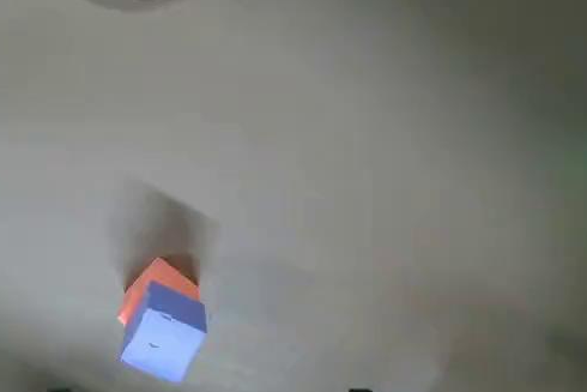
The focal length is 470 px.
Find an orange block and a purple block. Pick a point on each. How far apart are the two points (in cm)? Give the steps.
Orange block: at (156, 282), depth ≈ 45.8 cm
Purple block: at (163, 330), depth ≈ 40.9 cm
Difference in the image plane ≈ 4.0 cm
Depth difference = 45.8 − 40.9 = 4.9 cm
Total distance = √(difference in the image plane² + depth difference²) = √(4.0² + 4.9²) = 6.3 cm
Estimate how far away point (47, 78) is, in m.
0.45
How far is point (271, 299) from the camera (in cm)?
54.9
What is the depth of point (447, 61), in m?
0.49
